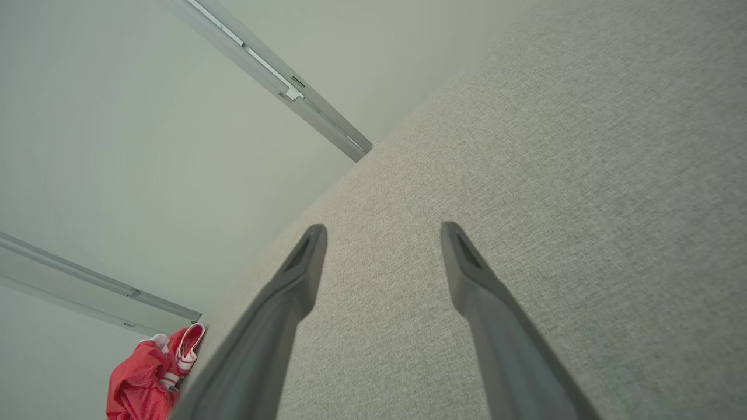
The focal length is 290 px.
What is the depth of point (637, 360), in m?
0.12
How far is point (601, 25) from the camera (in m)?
0.23
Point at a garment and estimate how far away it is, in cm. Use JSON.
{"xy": [149, 378], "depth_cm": 43.1}
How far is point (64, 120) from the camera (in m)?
0.69
